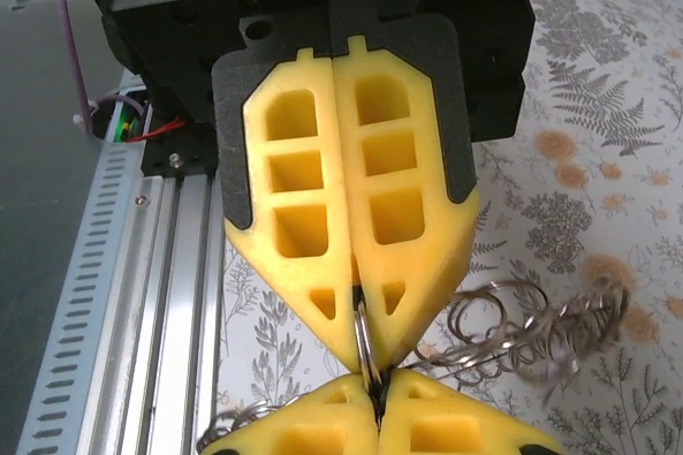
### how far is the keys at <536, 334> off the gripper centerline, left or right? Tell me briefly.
From here, 12.3 cm to the right.

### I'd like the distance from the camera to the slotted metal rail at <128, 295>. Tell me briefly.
Depth: 36.0 cm.

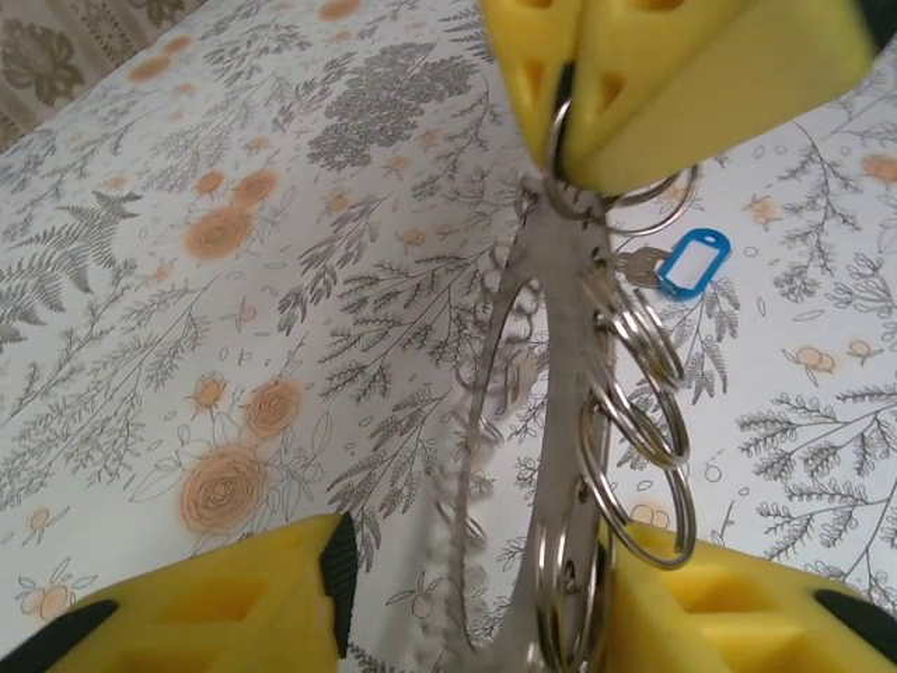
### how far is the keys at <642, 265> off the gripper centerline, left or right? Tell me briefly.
From here, 9.0 cm to the right.

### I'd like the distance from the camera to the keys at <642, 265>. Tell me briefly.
Depth: 26.6 cm.

